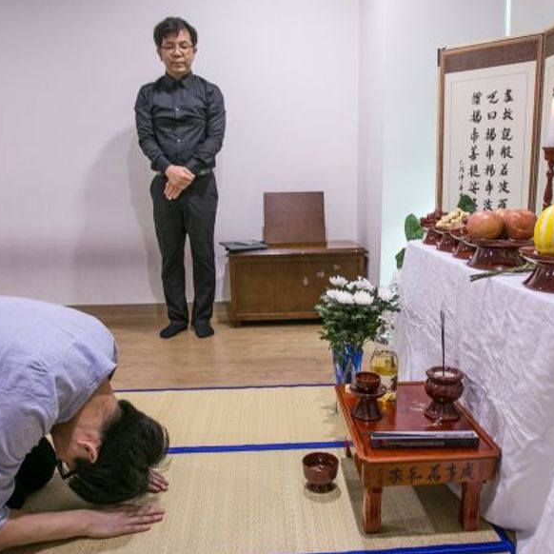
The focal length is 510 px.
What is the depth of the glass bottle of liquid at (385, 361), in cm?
166.6
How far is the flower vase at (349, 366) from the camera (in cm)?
206.4
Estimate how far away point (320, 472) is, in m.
1.583
